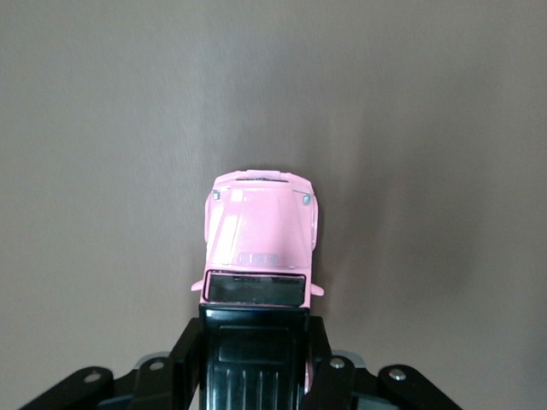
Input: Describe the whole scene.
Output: A small toy vehicle is seen from above against a plain grey surface. Black gripper fingers reach in from the bottom on both sides of it, and a soft shadow falls to the right.
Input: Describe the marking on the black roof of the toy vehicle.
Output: Parallel raised ridges
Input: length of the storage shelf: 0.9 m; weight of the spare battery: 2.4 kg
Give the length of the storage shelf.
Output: 0.9 m
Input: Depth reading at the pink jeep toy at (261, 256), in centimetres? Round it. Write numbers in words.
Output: fourteen centimetres
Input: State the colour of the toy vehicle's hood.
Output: The hood is light pink.
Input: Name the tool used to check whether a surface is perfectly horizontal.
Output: A spirit level
